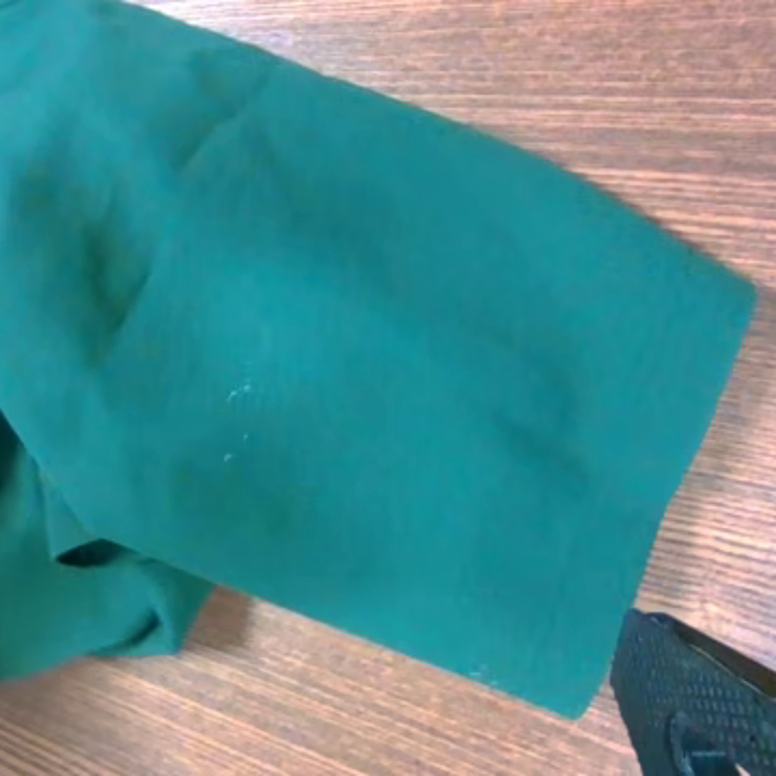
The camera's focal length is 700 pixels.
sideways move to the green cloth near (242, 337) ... 20 millimeters left
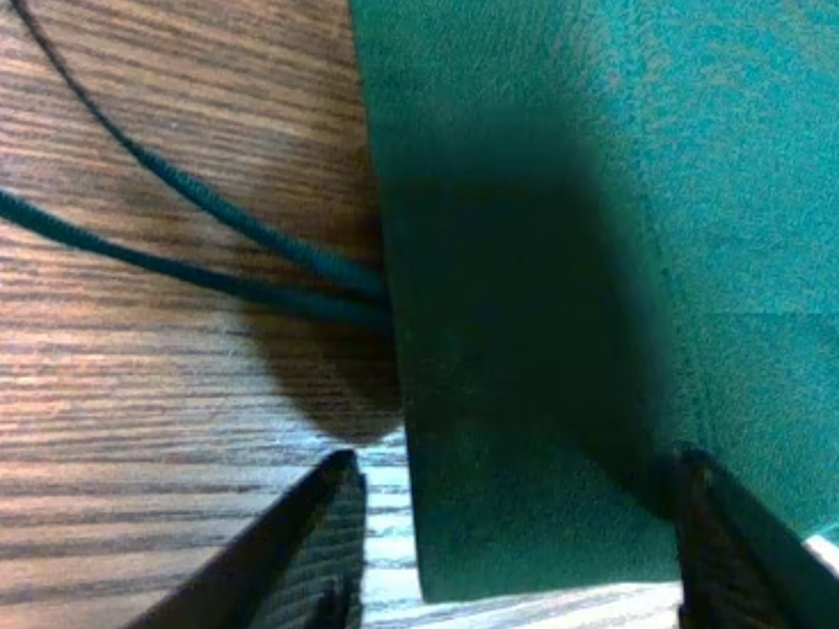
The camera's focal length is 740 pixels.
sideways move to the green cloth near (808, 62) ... 49 millimeters right
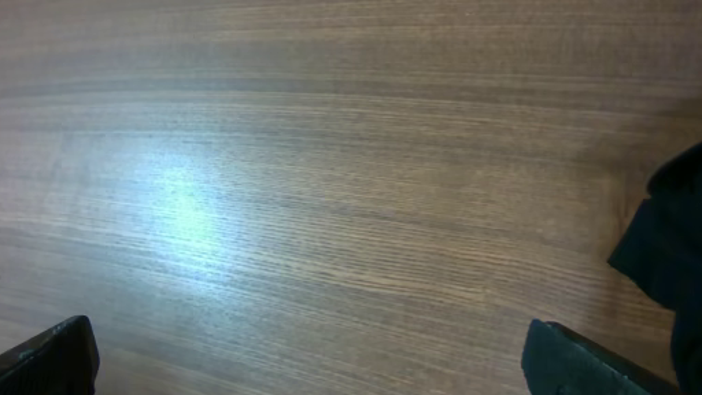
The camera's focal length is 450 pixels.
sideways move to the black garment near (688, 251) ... 195 millimeters right
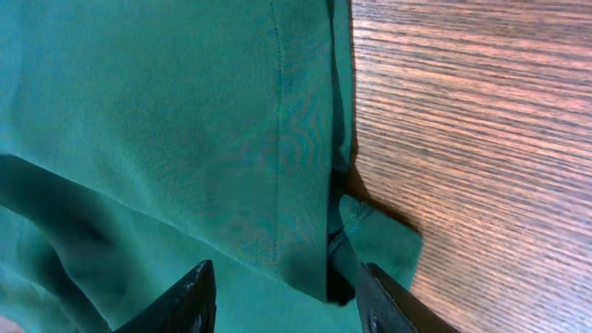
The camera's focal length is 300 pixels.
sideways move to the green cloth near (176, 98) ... 51 millimeters left
